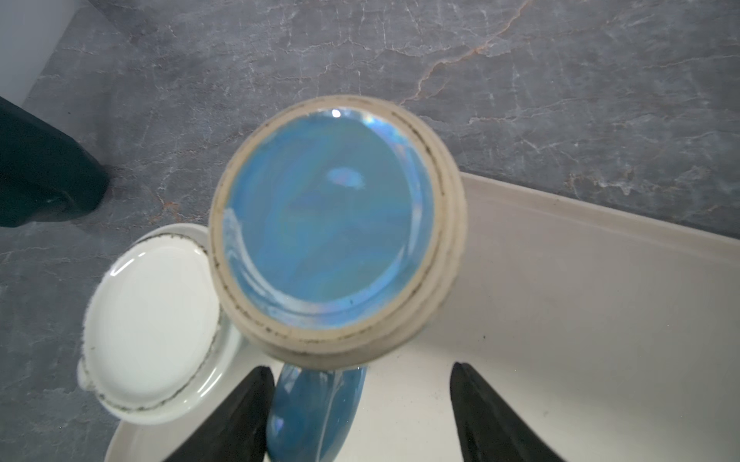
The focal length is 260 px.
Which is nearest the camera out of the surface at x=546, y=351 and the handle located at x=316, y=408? the handle located at x=316, y=408
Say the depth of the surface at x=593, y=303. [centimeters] 15.5 cm
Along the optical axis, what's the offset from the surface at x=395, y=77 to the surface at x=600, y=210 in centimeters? -6.6 cm
